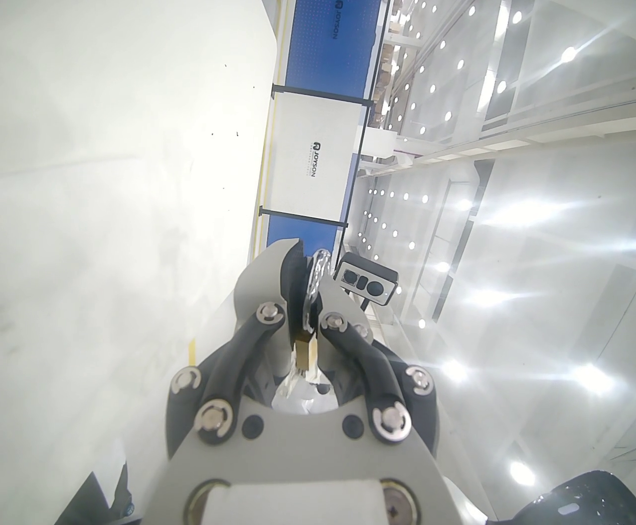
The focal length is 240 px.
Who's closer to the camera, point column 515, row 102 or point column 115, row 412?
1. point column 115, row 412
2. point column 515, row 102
1.
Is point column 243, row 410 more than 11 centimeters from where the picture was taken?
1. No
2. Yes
1.
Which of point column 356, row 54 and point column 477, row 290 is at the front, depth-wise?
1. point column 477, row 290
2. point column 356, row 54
2.
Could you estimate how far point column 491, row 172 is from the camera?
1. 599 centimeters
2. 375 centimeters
2.
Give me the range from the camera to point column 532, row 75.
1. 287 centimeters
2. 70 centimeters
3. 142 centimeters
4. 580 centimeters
1.
